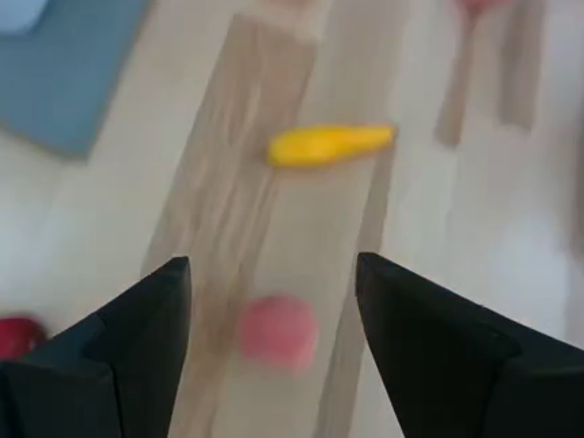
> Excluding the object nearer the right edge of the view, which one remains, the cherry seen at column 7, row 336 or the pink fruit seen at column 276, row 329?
the cherry
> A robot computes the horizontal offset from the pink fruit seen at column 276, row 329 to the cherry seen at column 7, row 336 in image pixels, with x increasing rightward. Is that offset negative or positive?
negative
